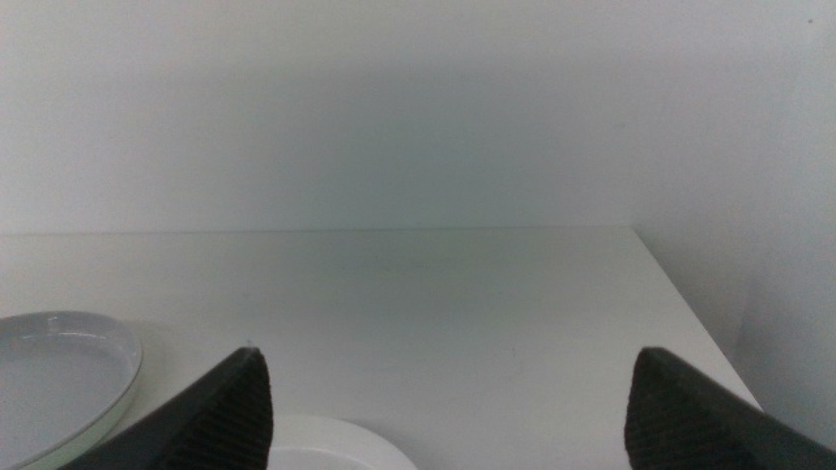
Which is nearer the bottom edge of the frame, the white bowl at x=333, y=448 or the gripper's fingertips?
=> The white bowl at x=333, y=448 is nearer the bottom of the frame than the gripper's fingertips.
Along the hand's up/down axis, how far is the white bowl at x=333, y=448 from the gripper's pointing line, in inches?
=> Just 7.0 in down.
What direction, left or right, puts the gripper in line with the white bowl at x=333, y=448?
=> Left, that's it.
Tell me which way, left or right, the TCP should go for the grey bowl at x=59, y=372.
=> Left, judging by the image.
